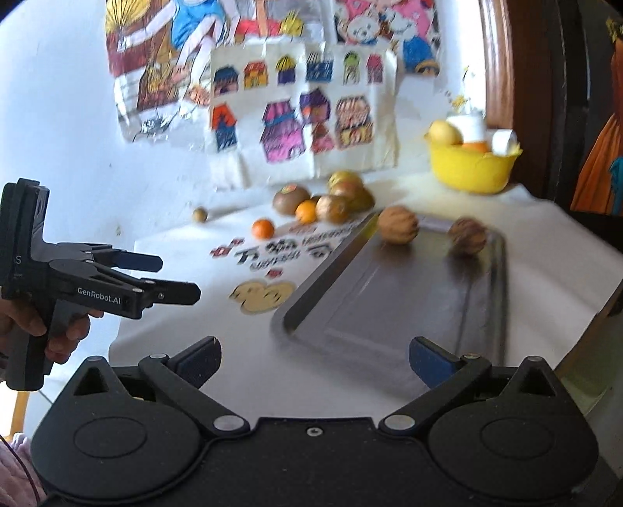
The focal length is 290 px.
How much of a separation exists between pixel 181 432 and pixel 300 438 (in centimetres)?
2.5

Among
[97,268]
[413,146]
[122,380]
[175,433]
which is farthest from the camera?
[413,146]

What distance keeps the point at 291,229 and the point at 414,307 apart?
230 mm

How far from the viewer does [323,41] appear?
40.0 centimetres

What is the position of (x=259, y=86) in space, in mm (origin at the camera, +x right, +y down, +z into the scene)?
(-91, -303, 409)

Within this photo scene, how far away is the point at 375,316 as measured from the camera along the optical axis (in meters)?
0.28

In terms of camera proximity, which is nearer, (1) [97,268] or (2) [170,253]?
(1) [97,268]

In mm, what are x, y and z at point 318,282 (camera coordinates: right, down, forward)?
(5, 14, 308)

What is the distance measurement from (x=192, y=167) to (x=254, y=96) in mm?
161

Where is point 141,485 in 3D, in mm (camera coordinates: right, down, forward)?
(-29, 36, 32)

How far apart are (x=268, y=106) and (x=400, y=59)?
0.29 metres

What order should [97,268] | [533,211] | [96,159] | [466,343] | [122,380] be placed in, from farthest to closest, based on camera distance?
1. [533,211]
2. [96,159]
3. [466,343]
4. [97,268]
5. [122,380]

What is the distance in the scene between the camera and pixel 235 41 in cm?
35.7

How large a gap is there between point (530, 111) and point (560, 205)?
325 mm

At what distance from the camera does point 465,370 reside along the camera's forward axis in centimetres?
7.8

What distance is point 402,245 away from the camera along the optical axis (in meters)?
0.38

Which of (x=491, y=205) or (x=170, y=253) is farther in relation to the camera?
(x=491, y=205)

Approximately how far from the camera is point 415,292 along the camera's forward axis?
299mm

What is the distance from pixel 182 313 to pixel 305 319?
0.465 ft

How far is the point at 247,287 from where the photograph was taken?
33.4 centimetres

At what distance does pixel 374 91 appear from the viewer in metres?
0.48

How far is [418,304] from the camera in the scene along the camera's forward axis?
0.930 feet

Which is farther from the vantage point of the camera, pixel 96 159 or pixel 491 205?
pixel 491 205
